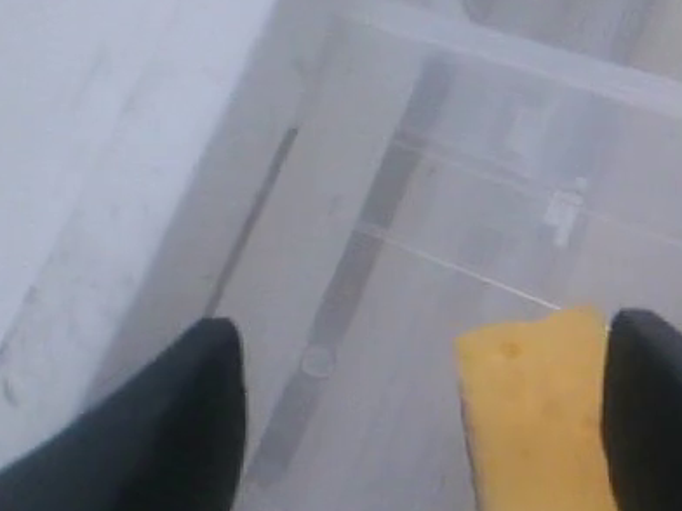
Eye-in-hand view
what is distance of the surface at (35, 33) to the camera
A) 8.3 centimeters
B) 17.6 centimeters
B)
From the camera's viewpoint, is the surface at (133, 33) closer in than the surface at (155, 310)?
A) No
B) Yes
A)
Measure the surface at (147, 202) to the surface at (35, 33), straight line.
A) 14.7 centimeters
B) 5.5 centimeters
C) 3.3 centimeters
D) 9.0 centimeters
B)
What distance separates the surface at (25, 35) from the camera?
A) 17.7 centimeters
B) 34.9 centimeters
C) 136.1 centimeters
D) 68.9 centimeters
A)
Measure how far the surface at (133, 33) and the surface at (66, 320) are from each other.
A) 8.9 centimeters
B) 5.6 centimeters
B)
